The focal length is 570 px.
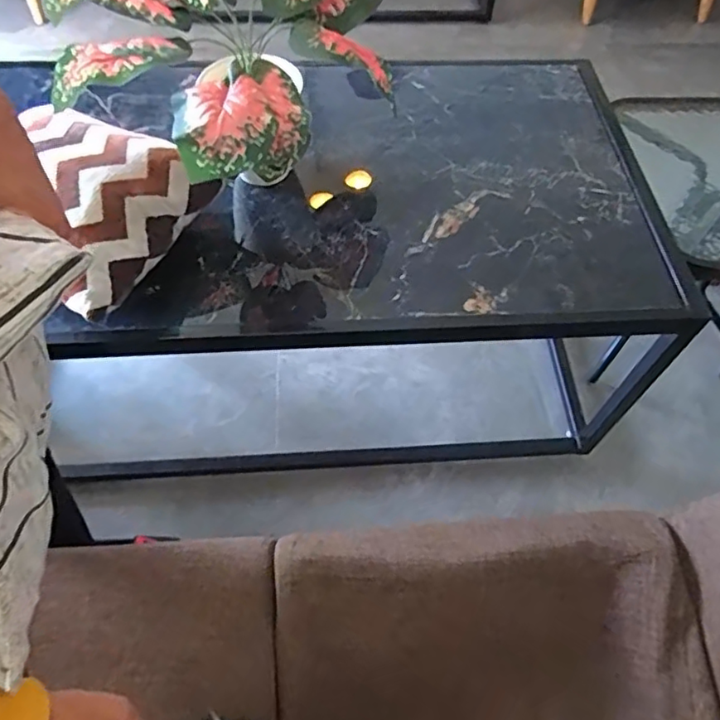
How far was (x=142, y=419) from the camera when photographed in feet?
4.05

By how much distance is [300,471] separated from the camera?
1.20m

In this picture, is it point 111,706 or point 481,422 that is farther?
point 481,422

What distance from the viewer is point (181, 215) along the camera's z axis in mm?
770

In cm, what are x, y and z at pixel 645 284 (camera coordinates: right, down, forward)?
(41.3, -11.0, 80.9)

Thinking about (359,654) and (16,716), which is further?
(359,654)

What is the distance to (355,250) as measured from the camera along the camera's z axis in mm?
848

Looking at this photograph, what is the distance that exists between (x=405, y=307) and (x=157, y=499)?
0.70 meters

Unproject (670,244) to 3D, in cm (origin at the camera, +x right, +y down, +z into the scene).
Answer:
(48.8, -18.2, 87.6)

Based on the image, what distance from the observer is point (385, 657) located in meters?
0.69

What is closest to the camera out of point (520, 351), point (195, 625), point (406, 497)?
point (195, 625)

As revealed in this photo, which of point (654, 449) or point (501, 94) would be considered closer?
point (501, 94)

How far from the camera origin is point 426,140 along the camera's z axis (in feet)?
3.24

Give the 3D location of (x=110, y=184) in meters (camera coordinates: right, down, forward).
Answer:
(-0.309, -0.219, 0.717)

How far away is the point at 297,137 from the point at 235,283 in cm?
23.5

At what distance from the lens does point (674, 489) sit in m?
1.11

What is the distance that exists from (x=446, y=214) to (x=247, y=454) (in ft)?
2.11

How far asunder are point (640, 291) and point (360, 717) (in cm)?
65.9

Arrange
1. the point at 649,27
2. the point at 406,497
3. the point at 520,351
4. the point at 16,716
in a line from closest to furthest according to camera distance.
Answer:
the point at 16,716
the point at 406,497
the point at 520,351
the point at 649,27

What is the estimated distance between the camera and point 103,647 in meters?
0.61

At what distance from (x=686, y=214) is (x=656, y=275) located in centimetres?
17.1

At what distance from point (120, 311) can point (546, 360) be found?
2.944 feet

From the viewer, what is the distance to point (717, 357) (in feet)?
4.24
